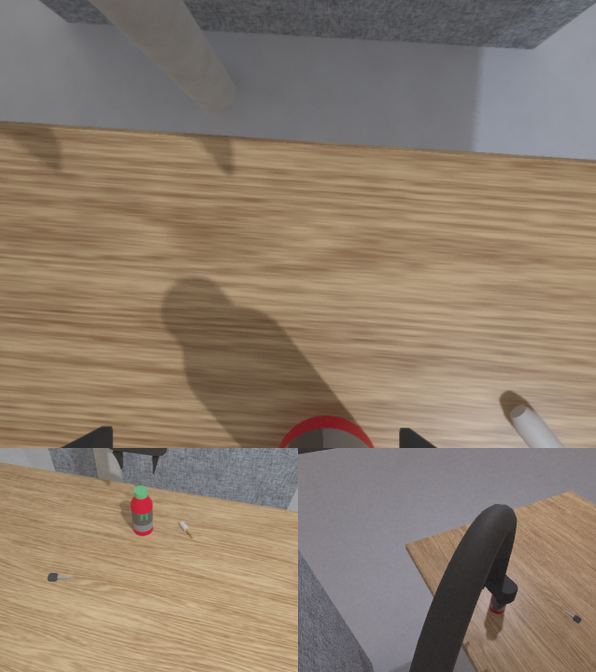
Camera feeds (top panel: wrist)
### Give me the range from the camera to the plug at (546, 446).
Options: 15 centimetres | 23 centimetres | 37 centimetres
23 centimetres

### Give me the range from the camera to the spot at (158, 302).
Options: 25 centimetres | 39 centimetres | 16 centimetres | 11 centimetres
25 centimetres

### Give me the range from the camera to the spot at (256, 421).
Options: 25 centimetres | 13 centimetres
25 centimetres

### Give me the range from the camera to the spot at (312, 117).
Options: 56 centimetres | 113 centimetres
113 centimetres

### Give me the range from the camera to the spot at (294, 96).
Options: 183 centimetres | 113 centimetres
113 centimetres

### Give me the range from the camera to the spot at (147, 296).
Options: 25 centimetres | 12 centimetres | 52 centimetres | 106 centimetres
25 centimetres

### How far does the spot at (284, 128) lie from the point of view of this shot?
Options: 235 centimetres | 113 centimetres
113 centimetres

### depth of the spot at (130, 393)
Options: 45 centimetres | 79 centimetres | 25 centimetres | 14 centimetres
25 centimetres

